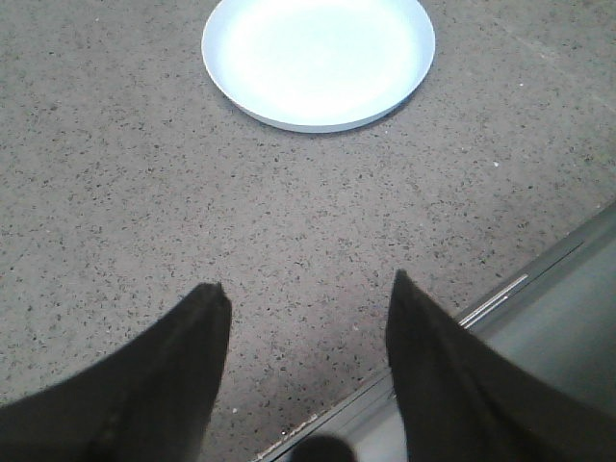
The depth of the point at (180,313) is 0.100 metres.
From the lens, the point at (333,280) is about 0.292 metres away.
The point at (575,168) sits 0.330 metres from the camera.
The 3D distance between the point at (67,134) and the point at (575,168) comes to 0.367 metres.
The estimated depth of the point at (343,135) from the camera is 0.350 metres.
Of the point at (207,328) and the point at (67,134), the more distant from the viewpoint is the point at (67,134).
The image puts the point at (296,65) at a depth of 0.382 metres.
